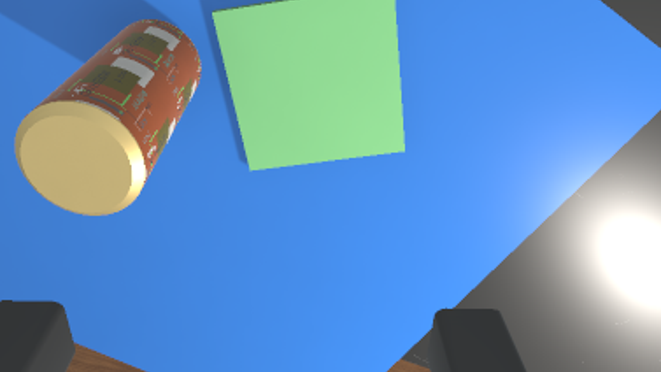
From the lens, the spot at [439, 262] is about 41.8 cm away.
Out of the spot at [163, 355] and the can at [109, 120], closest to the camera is the can at [109, 120].
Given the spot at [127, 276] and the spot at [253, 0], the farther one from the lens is the spot at [127, 276].
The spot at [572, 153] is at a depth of 37.3 cm.
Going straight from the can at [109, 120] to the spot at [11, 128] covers 19.0 cm.
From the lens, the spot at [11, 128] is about 36.0 cm away.
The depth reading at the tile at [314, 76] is 33.9 cm.
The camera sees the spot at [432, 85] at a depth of 34.9 cm.
